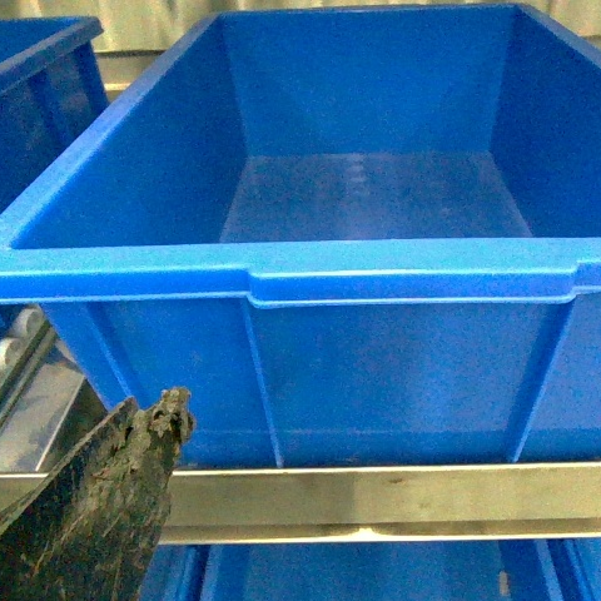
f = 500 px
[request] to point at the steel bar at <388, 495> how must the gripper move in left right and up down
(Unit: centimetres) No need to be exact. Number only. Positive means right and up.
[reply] 1, -17
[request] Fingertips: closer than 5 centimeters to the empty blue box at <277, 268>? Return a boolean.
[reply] False
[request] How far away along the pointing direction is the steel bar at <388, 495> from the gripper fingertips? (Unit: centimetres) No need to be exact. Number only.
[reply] 12
